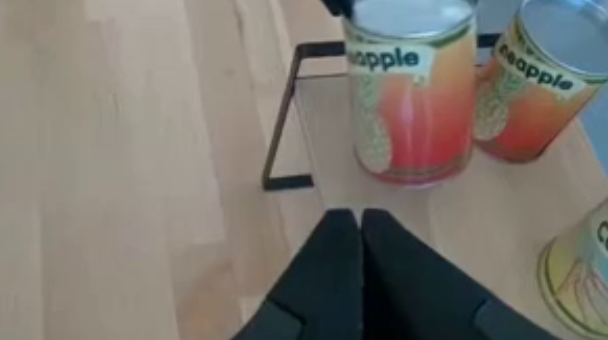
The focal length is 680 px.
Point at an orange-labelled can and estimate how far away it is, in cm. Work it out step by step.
Position in the image: (567, 42)
Edge pixels: (504, 33), (580, 108)
Apparent span = √((580 − 504)² + (108 − 33)²) = 107 px
Actual span ≈ 6.1 cm
Depth = focal length × actual span ÷ apparent span = 680 × 6.1 ÷ 107 = 38.8 cm
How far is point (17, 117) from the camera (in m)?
0.569
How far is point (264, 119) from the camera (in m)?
0.608
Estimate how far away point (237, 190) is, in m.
0.565
